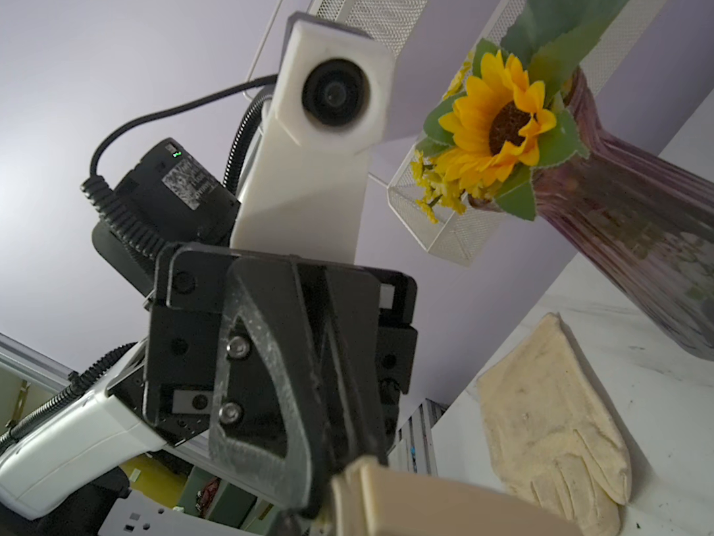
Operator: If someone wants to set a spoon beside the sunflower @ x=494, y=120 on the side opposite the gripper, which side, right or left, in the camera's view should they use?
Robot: right
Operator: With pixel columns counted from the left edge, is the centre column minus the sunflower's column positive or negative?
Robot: negative
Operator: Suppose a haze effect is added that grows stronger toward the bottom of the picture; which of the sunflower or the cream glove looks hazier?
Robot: the cream glove
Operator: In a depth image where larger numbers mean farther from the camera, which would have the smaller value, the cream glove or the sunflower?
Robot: the sunflower
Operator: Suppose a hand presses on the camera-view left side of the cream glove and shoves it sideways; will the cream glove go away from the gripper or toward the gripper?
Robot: away from the gripper
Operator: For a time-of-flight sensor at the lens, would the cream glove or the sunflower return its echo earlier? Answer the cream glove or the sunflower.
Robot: the sunflower
